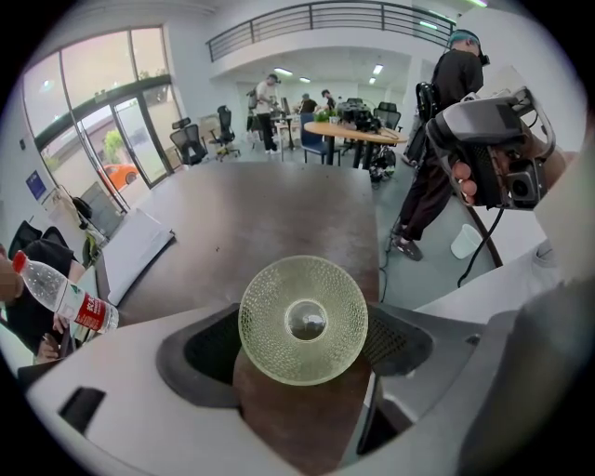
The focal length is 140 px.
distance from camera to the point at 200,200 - 342mm
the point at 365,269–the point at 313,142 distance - 1914mm
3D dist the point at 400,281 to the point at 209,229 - 1215mm
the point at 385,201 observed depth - 1567mm
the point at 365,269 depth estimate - 192mm
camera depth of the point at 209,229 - 264mm
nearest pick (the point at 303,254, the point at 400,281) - the point at 303,254
